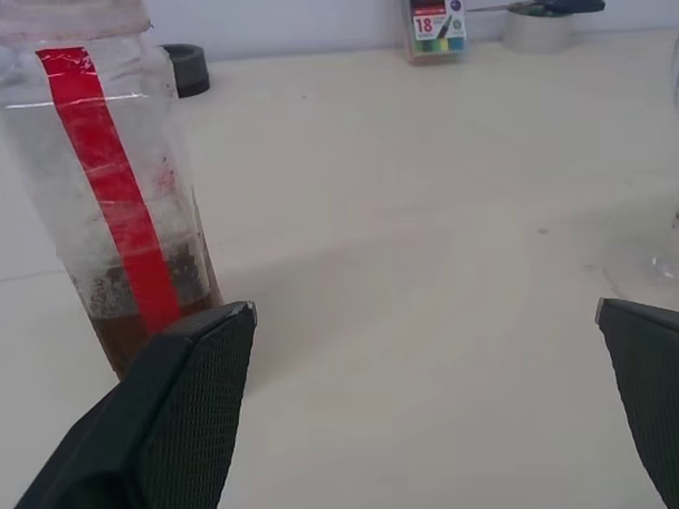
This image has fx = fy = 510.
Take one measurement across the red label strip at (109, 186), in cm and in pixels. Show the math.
Physical size ≈ 1.3 cm
Opposite edges: (94, 193), (134, 177)
Apparent size = √((134 − 94)² + (193 − 177)²) = 43 px
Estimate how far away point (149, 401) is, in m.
0.063
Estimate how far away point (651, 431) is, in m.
0.084
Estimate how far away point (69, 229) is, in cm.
15.9
